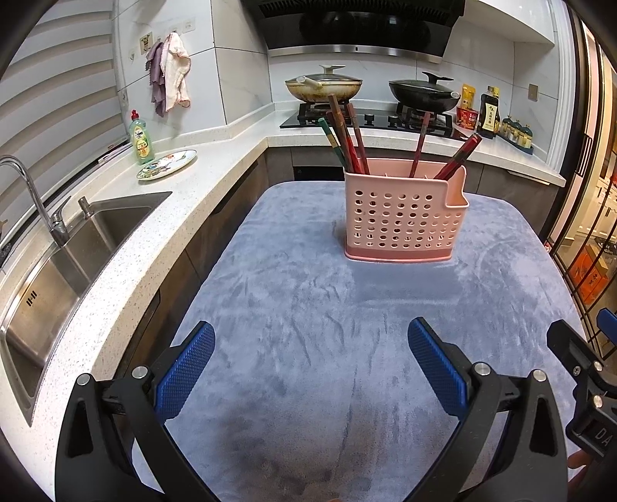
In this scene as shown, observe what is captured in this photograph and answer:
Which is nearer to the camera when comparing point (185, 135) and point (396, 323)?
point (396, 323)

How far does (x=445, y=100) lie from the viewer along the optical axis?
0.680 m

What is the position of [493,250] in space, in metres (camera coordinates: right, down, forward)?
(0.351, -0.001, 0.351)

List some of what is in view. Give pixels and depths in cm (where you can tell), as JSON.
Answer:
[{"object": "white speckled counter", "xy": [116, 271], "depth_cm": 28.5}, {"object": "patterned plate", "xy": [166, 163], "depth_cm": 60.9}, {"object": "pink perforated utensil holder", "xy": [403, 215], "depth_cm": 30.3}, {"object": "steel sink", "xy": [76, 250]}, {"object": "grey-blue cloth", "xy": [308, 309], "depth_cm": 31.1}]

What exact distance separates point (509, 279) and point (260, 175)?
29.02 inches

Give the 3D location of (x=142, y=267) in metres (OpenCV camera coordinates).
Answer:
(-0.246, 0.025, 0.289)

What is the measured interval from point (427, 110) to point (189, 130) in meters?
0.951

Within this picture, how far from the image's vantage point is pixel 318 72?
0.996 metres

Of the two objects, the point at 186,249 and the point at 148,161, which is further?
the point at 148,161

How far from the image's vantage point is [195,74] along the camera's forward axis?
581mm

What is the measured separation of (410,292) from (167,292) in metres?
0.389

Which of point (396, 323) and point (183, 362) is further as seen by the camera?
point (396, 323)

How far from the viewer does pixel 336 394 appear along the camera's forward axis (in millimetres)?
222

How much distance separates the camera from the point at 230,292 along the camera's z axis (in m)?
0.339

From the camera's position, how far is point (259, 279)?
0.356 meters

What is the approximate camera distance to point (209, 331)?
107 millimetres

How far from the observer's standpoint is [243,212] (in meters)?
0.637

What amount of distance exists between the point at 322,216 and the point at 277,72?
3.517ft
